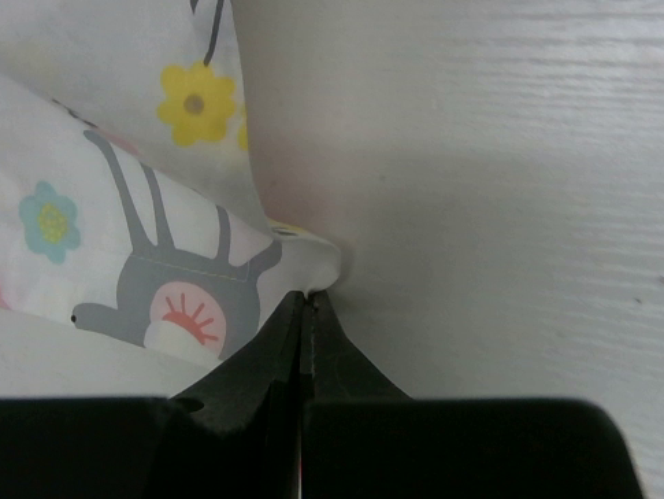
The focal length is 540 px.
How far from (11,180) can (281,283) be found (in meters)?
0.096

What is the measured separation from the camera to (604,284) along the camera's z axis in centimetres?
12.5

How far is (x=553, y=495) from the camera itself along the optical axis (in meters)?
0.030

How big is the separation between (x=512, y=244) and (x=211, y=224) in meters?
0.079

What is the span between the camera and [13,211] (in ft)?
0.562

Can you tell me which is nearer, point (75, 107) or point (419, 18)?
point (419, 18)

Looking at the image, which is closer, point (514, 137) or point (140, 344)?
point (514, 137)

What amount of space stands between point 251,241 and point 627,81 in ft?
0.319

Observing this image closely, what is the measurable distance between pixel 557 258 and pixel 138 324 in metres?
0.119

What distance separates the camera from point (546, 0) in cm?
11.8

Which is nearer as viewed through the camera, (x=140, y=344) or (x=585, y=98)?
(x=585, y=98)

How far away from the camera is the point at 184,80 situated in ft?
0.458

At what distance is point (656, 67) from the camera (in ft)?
0.373

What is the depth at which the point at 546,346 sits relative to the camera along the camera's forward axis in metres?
0.131

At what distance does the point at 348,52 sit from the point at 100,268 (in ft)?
0.321

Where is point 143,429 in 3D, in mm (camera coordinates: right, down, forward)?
(-11, 11, 33)

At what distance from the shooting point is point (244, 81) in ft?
0.470

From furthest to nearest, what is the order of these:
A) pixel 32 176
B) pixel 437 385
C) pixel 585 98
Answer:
pixel 32 176
pixel 437 385
pixel 585 98

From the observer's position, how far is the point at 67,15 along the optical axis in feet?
0.473

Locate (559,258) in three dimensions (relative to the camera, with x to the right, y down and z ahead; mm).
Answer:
(53, 2, 127)

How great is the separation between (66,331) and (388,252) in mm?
110

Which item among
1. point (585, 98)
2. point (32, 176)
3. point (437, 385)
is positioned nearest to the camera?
point (585, 98)

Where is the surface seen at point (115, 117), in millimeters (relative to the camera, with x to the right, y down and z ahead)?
(-61, -37, 150)
